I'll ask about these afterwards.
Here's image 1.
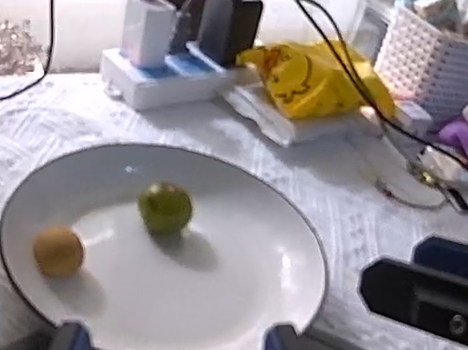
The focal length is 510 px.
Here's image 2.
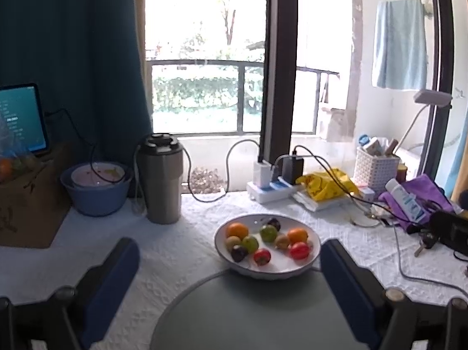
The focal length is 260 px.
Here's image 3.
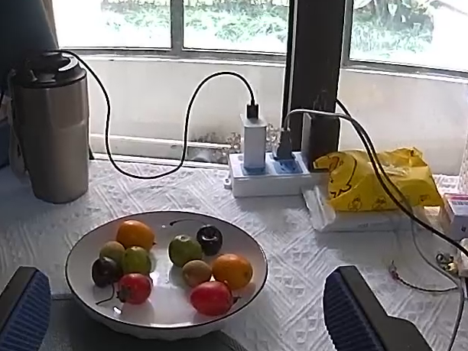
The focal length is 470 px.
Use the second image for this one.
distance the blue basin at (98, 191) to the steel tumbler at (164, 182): 134 mm
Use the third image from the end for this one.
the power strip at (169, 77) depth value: 429 mm
